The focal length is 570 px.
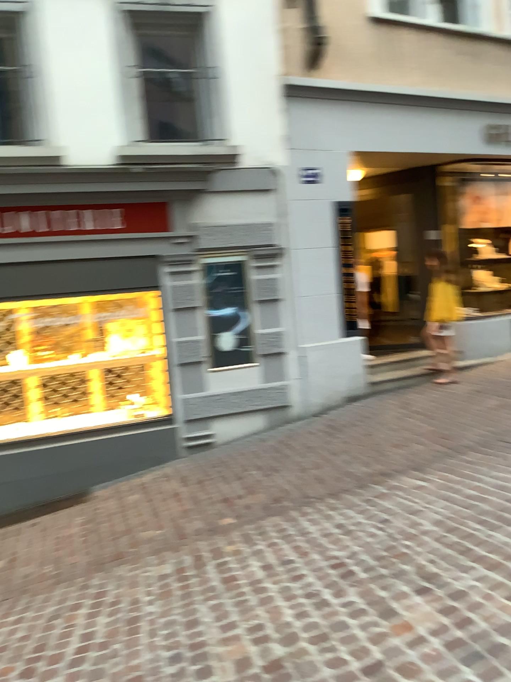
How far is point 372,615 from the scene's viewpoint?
250cm

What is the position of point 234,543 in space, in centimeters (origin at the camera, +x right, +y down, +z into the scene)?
(-12, 130, 351)

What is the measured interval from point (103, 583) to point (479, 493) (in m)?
2.33

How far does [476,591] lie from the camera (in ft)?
8.32

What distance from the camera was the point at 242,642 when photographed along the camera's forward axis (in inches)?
98.7

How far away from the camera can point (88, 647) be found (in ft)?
8.95

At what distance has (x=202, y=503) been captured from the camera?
419 centimetres

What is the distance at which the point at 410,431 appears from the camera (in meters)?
4.92

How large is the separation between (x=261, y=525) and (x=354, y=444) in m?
1.35

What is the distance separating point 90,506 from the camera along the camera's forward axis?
4.46m

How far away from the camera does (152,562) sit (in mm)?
3525

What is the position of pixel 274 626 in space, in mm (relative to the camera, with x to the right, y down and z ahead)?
(90, 1320, 2561)

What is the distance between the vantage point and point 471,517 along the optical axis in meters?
3.20

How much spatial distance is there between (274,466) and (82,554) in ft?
5.22

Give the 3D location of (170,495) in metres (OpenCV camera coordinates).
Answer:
(-0.65, 1.25, 4.37)
